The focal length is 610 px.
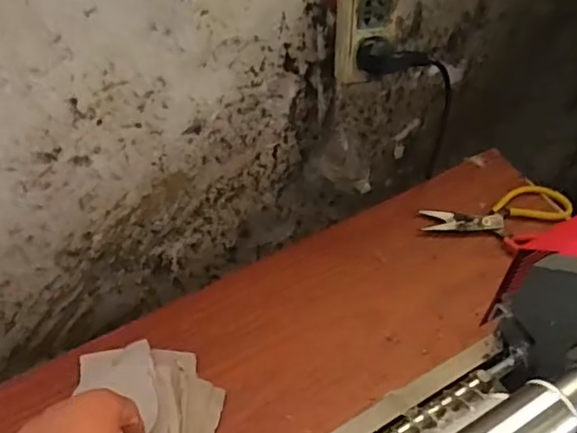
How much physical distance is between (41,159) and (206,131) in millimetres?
170

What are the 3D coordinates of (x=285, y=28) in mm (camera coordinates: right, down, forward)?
(-3, -192, 624)

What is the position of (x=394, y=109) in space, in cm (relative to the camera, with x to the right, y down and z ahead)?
(14.5, -14.5, 82.7)

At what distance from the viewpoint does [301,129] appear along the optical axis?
0.744 m

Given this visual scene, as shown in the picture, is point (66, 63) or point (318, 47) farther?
point (318, 47)

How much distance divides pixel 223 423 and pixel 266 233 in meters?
0.339

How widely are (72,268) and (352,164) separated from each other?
1.138 feet

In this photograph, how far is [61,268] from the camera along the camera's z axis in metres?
0.681

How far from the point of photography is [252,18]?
59.2 cm

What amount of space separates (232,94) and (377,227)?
9.08 inches

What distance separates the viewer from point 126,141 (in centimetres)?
60.9

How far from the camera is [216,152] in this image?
0.692m

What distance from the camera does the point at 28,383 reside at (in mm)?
603

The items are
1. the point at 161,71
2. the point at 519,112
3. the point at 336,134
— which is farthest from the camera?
the point at 519,112

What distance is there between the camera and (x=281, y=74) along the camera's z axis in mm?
665

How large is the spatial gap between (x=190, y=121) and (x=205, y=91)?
36mm

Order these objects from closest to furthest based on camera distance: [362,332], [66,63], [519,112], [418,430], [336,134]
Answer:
1. [418,430]
2. [66,63]
3. [362,332]
4. [336,134]
5. [519,112]

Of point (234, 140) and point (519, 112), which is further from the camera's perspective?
point (519, 112)

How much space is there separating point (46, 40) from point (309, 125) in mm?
332

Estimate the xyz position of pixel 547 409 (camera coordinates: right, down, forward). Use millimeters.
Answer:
(154, 116, 357)

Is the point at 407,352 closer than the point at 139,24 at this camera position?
No

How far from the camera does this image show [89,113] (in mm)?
564

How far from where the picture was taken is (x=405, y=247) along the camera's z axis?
70.5cm
